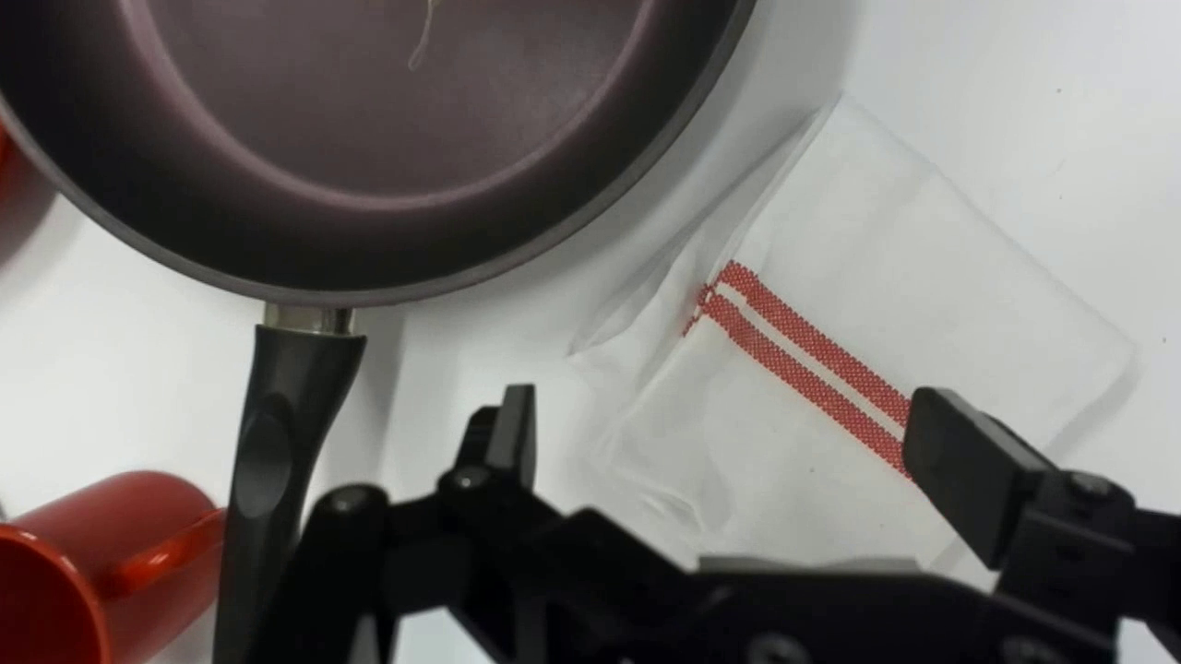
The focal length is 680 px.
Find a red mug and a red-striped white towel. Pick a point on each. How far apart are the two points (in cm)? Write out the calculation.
Red mug: at (113, 551), depth: about 26.5 cm
Red-striped white towel: at (842, 291), depth: about 27.8 cm
Gap across the image: about 30.8 cm
Depth gap = 27.8 - 26.5 = 1.3 cm
Total distance = sqrt(gap across the image^2 + depth gap^2) = sqrt(30.8^2 + 1.3^2) = 30.8 cm
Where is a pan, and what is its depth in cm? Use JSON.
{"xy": [346, 150], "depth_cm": 29.5}
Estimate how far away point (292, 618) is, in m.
0.08
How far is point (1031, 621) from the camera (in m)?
0.08
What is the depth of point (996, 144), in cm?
26.7
